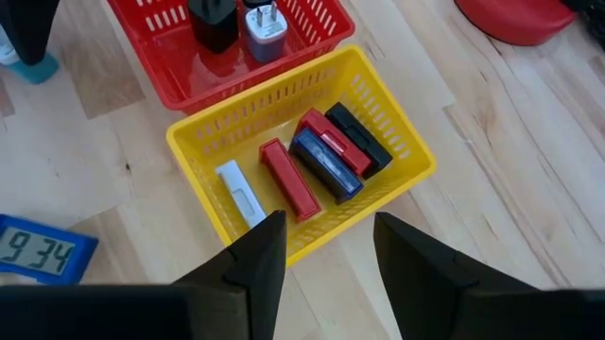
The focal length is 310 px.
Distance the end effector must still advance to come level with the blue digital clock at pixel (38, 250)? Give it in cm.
7.8

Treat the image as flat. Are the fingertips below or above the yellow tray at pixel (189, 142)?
below

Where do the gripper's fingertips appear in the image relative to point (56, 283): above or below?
above

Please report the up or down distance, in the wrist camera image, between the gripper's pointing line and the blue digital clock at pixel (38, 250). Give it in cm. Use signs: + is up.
-6.7

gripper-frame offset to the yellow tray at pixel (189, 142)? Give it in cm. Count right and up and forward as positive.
[-8.9, 0.1, 10.9]

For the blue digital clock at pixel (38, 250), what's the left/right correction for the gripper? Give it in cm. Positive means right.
-19.0

